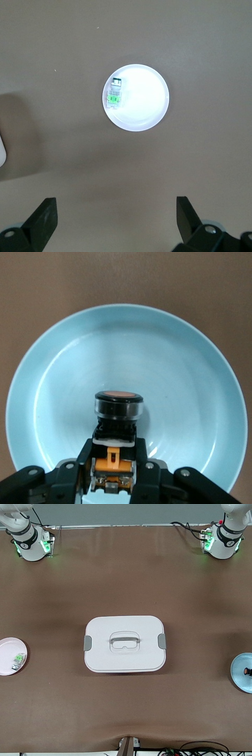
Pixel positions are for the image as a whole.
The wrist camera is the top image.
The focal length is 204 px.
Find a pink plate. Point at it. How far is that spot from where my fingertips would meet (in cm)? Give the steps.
Where the fingertips would meet: pixel (116, 200), depth: about 16.4 cm
Pink plate: pixel (145, 105), depth: about 58.1 cm
Ahead = object depth - fingertip depth = 58.1 - 16.4 = 41.7 cm
Right of the fingertips: about 5.3 cm
Down from the fingertips: about -12.0 cm
Straight-line distance = sqrt(ahead^2 + right^2 + down^2) = sqrt(41.7^2 + 5.3^2 + (-12.0)^2) = 43.7 cm
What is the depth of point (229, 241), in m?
0.101
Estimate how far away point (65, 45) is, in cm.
56.1
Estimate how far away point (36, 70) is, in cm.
57.6
